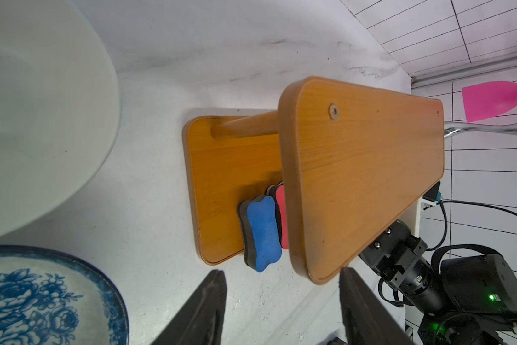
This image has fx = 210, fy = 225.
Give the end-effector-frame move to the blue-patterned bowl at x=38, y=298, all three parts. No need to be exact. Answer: 17 centimetres left; 6 centimetres down; 3 centimetres forward
